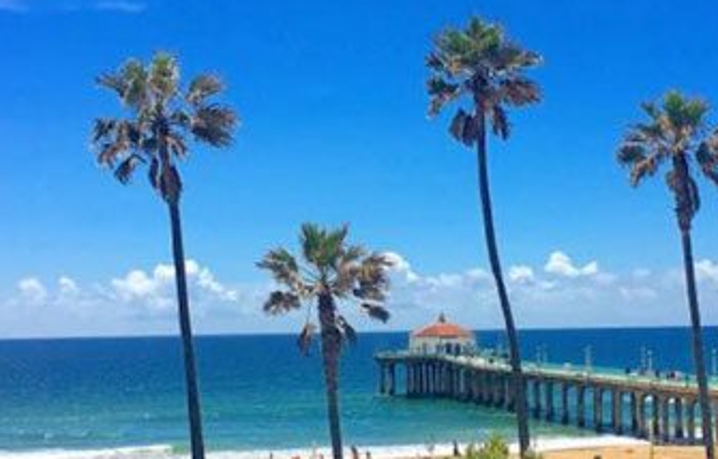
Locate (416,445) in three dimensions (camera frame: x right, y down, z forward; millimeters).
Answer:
(3963, 14557, 78676)

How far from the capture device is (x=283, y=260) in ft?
88.0

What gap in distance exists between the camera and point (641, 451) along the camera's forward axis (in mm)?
67407

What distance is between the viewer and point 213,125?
26136 millimetres

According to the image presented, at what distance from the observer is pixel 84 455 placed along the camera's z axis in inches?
3038

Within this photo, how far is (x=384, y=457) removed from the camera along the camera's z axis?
223 ft

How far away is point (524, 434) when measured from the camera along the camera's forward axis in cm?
2545

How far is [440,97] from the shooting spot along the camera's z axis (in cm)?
2804

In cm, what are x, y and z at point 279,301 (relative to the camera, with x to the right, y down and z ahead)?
(-180, 165, 2694)

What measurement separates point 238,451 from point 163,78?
2124 inches

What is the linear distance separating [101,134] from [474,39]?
8894 mm

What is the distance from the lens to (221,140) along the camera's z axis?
26.3 m

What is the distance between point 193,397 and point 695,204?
43.7ft

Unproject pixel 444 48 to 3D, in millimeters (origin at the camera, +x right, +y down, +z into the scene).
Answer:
(2073, -4369, 27754)

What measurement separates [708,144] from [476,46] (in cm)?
647

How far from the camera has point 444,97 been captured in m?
28.0
